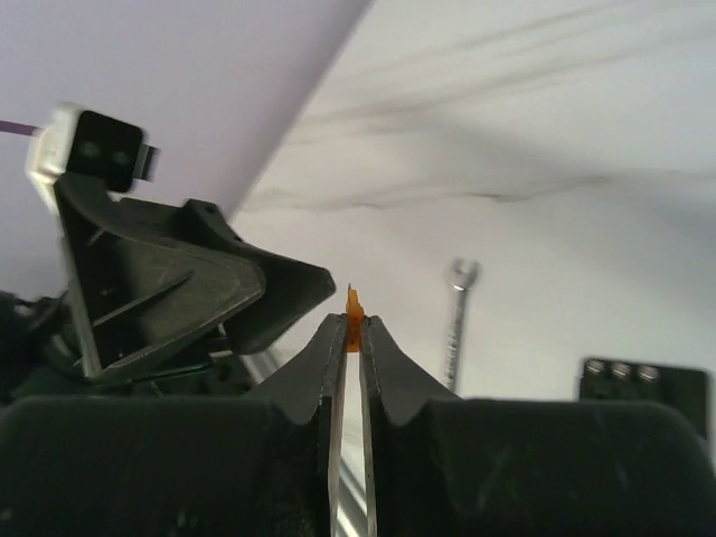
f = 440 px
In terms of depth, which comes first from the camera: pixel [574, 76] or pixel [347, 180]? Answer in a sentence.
Depth-wise, of pixel [574, 76] and pixel [347, 180], the nearer is pixel [574, 76].
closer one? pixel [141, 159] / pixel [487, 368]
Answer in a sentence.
In the comparison between pixel [141, 159] and pixel [487, 368], the closer to the camera is pixel [141, 159].
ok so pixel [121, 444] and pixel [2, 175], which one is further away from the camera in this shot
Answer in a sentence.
Depth comparison of pixel [121, 444] and pixel [2, 175]: the farther is pixel [2, 175].
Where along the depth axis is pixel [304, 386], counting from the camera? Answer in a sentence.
The depth of pixel [304, 386] is 84 millimetres.
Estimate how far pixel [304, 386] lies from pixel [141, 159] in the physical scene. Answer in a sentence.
The direct distance between pixel [141, 159] and pixel [304, 386] works out to 241 millimetres.
